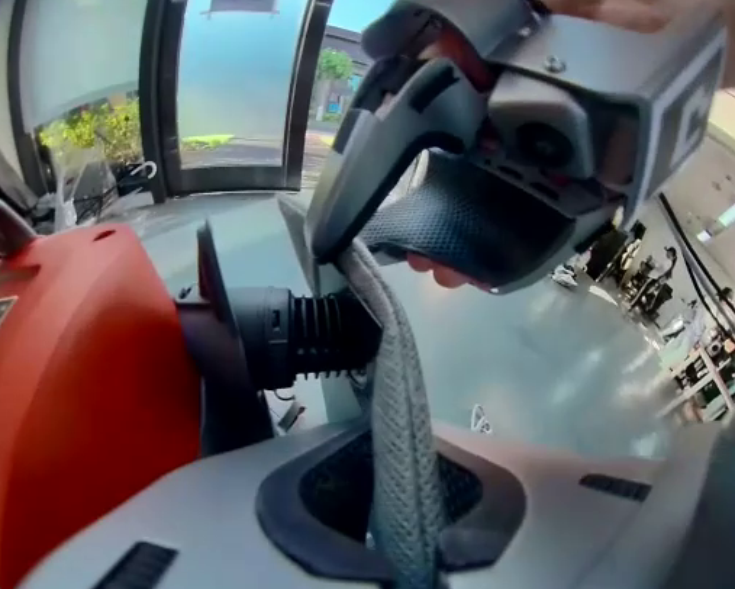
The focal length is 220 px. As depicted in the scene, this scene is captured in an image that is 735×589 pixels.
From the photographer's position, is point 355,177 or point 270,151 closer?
point 355,177

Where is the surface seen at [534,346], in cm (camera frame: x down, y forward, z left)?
(19.5, 71.3, -65.6)

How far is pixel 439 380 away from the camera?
53.3cm

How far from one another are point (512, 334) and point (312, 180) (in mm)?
1628

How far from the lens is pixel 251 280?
0.653m

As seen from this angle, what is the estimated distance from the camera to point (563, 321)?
2.965 ft

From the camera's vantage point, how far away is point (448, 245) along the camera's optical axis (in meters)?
0.121

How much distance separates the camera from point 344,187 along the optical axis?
0.366ft

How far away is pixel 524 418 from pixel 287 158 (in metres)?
1.550

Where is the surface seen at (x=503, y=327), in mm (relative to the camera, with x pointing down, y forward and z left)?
(121, 757, -530)

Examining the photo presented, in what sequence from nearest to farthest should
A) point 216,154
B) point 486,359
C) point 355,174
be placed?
point 355,174, point 486,359, point 216,154

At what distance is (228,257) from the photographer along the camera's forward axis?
2.329ft

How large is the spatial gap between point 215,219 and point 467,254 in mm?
1107

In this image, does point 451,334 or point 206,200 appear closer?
point 451,334

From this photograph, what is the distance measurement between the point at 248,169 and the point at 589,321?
2214mm

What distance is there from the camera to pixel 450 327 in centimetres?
69.5

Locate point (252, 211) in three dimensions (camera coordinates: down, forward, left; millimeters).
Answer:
(-409, 989, 555)

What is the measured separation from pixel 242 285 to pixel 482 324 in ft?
2.689

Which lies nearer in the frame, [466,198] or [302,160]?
[466,198]

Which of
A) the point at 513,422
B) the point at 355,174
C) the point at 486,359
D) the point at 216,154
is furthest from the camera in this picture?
the point at 216,154

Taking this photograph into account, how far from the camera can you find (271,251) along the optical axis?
778 mm

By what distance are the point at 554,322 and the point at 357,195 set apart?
122.0cm

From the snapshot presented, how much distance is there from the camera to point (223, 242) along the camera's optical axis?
0.766 meters
